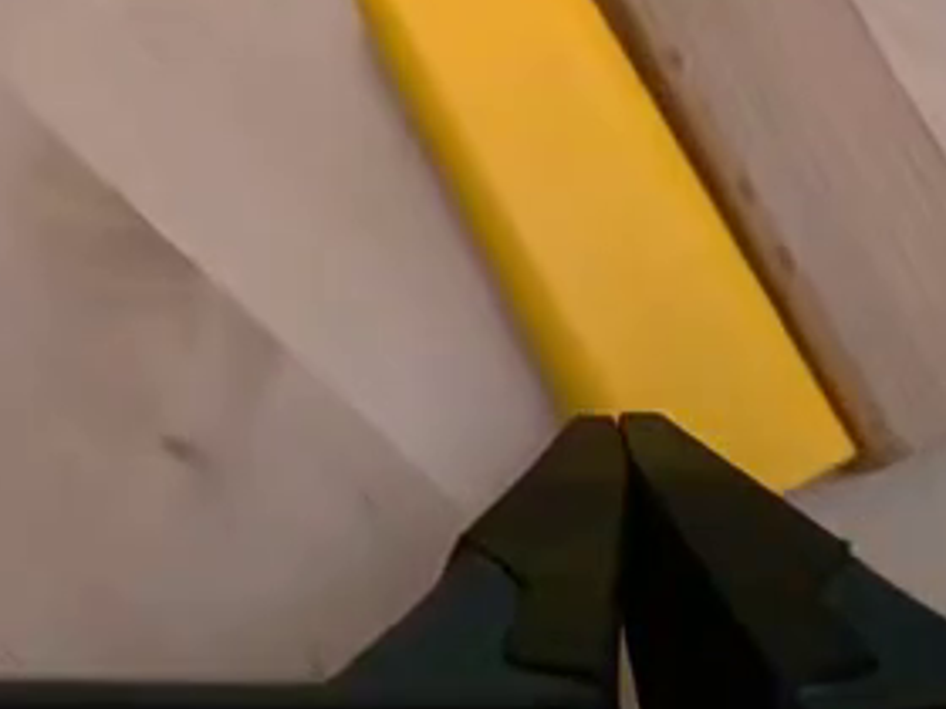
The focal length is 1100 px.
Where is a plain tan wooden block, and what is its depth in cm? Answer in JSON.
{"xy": [778, 92], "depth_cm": 12.5}
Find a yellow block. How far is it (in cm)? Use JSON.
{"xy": [660, 339], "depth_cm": 11.7}
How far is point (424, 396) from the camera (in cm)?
12.8
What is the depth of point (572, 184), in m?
0.121
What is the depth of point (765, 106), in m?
0.125
